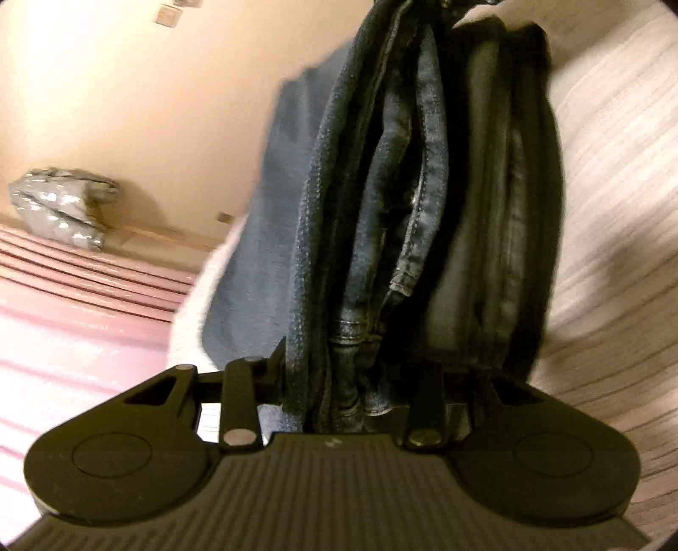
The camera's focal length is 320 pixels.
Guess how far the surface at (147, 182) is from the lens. 130.2 cm
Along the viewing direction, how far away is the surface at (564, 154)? 15.3 cm
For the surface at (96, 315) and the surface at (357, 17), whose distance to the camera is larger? the surface at (96, 315)
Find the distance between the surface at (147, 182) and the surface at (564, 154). 164.4 cm
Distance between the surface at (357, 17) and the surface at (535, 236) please 111.4 cm
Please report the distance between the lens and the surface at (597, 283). 13.1 cm
